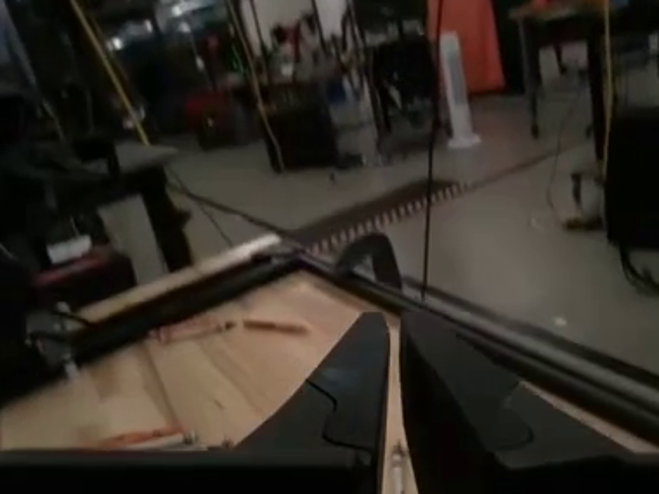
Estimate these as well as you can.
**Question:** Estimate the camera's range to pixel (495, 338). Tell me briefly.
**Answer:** I'd say 0.492 m.

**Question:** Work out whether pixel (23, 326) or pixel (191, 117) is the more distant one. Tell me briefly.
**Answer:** Pixel (191, 117) is the more distant one.

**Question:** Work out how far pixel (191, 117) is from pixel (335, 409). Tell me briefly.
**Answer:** Somewhere around 5.273 m.

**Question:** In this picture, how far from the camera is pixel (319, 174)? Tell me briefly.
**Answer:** Depth: 4.496 m.

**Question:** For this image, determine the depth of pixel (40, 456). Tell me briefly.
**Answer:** It's about 0.036 m away.

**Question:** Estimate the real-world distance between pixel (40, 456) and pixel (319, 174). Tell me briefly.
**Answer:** Estimated: 4.500 m.

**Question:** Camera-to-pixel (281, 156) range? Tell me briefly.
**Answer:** I'd say 4.716 m.

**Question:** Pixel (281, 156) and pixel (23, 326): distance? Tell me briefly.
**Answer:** About 4.178 m.

